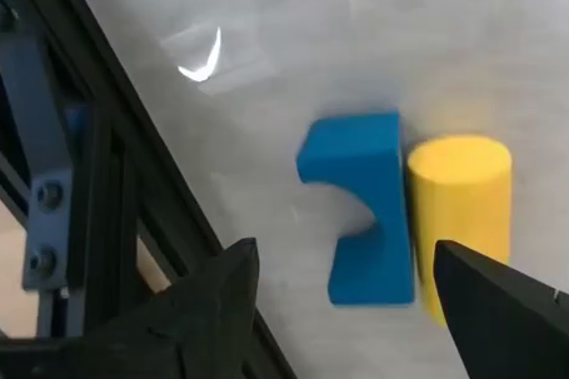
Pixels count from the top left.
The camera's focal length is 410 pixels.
To shift a digital zoom from framing the blue arch block at (x=350, y=158) to framing the yellow block at (x=459, y=164), which horizontal direction must the view pan in the image, left or right?
(A) left
(B) right
-> B
If this photo were flipped horizontally, which side would the yellow block at (x=459, y=164) be on, left or right?
(A) left
(B) right
-> A
